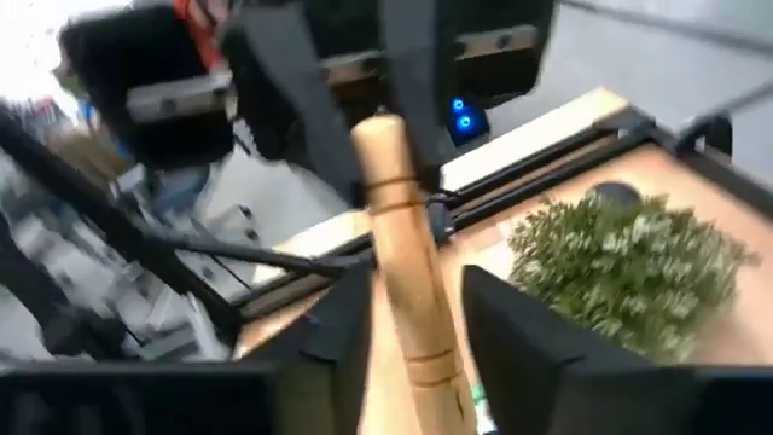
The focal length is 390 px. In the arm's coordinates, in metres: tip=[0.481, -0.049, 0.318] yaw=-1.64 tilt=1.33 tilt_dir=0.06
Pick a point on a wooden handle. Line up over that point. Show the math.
Wooden handle: pixel (406, 249)
Going straight down, the gripper lands at: (422, 282)
Error right in the image: about 0.001 m
Error up in the image: about 0.000 m
Image right, in the arm's axes = (cos(yaw), sin(yaw)) = (cos(-1.64), sin(-1.64)) = (-0.069, -0.998)
Image up, in the arm's axes = (-sin(yaw), cos(yaw)) = (0.998, -0.069)
Move = error right * image right + error up * image up = 0.001 * (-0.069, -0.998) + 0.000 * (0.998, -0.069) = (0.000, -0.001) m
Target = tip + move = (0.481, -0.049) + (0.000, -0.001) = (0.481, -0.050) m
Length of the move = sqrt(0.000^2 + (-0.001)^2) = 0.001 m
Lined up before the move (within 0.02 m)? 0.001 < 0.02, so yes
